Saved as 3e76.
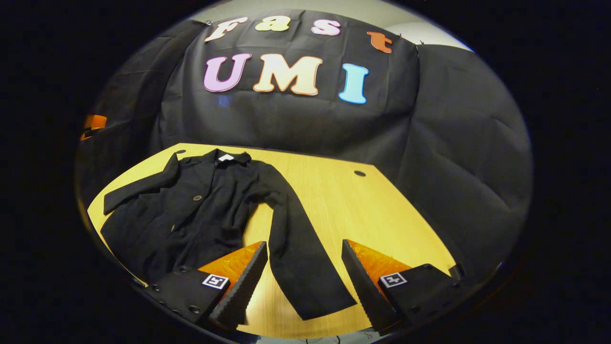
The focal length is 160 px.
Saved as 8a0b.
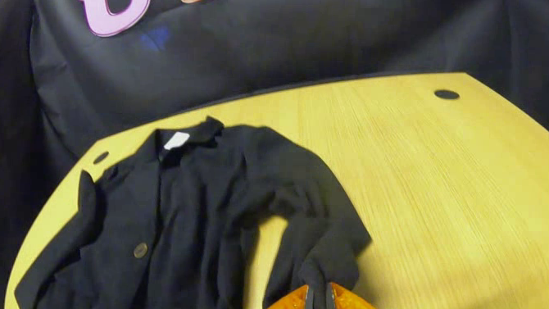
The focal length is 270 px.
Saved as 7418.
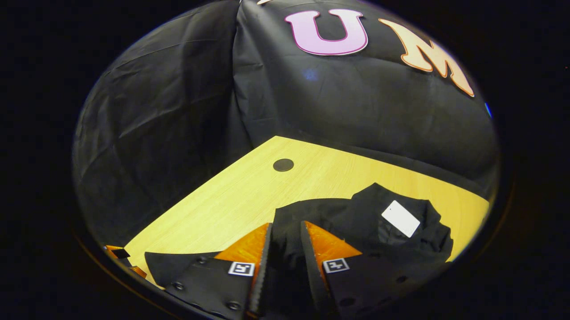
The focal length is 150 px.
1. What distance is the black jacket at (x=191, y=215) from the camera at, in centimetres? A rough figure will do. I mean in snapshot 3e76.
24
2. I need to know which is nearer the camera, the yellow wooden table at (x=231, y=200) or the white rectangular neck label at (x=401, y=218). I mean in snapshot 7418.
white rectangular neck label
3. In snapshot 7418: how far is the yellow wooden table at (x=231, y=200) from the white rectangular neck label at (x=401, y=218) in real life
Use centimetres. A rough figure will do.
32
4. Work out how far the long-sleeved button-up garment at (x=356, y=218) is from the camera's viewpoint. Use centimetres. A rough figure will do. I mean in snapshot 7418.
20
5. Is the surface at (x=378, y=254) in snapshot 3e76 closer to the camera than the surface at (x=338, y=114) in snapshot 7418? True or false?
true
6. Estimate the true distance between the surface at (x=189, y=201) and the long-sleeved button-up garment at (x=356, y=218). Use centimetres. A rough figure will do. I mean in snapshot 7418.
34
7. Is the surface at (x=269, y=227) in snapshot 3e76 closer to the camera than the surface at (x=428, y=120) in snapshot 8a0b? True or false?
true
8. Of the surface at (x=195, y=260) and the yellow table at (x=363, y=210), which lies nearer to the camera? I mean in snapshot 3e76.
surface at (x=195, y=260)
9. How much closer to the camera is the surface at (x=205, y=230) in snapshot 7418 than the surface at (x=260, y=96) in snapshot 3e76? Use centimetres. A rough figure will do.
46
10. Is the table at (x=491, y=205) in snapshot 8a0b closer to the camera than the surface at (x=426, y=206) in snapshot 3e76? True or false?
true
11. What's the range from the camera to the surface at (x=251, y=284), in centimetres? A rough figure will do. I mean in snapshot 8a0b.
22
